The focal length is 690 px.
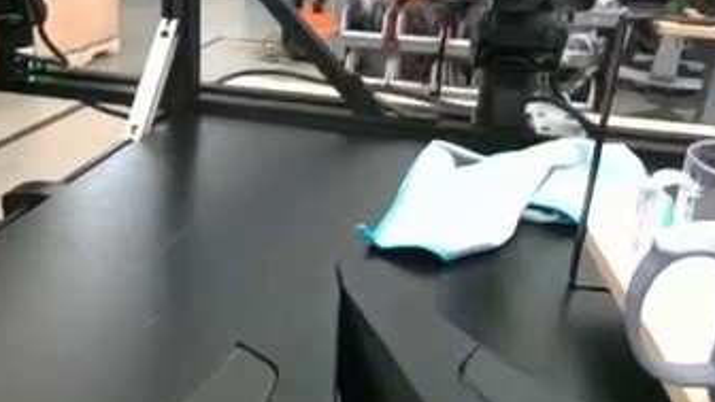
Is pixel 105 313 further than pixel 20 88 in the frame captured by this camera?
No

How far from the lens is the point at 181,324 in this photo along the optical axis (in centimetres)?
39.7

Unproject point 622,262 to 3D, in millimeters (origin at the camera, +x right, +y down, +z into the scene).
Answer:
(148, 35, 419)

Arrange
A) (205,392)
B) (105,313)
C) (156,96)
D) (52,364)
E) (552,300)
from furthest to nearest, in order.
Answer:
(156,96), (552,300), (105,313), (52,364), (205,392)

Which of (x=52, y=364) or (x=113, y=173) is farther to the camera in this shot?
(x=113, y=173)

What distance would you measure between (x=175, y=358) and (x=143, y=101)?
40.3 centimetres

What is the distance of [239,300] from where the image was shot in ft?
1.400

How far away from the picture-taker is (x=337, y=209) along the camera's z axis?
56.2cm

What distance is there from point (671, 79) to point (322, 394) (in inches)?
125.39

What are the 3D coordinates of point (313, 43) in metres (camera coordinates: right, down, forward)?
(-0.049, -0.169, 0.737)

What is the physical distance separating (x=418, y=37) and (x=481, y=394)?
2.284m

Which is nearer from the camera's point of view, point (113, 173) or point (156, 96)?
point (113, 173)

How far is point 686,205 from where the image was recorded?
34.9 centimetres

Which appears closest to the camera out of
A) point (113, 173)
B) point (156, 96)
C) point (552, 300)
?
point (552, 300)

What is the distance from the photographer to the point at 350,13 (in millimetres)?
2341

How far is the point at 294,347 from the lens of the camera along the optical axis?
7.5 centimetres

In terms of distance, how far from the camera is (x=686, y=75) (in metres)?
2.961

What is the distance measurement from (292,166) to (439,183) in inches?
5.59

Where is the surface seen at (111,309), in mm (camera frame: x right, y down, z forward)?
(-148, 65, 403)

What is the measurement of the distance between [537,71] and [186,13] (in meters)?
0.372

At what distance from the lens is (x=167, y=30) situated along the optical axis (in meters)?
0.728

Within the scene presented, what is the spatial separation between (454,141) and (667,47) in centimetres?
254.8

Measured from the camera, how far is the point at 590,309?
0.458m
